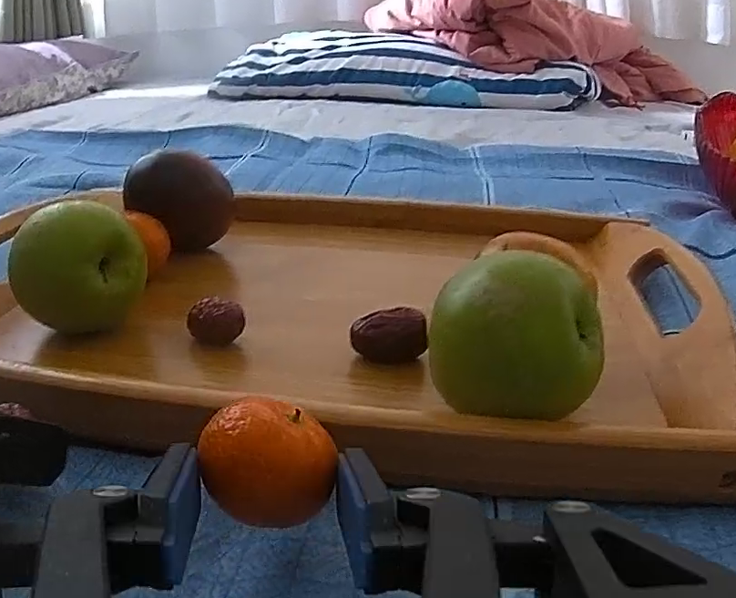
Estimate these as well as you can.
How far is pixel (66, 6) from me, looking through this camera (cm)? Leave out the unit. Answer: 155.7
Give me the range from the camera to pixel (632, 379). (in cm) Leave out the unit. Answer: 26.1
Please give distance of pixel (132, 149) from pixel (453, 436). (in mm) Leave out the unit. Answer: 567
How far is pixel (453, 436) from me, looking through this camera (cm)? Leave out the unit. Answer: 19.6
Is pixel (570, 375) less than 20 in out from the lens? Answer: yes
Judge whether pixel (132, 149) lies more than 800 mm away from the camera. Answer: no
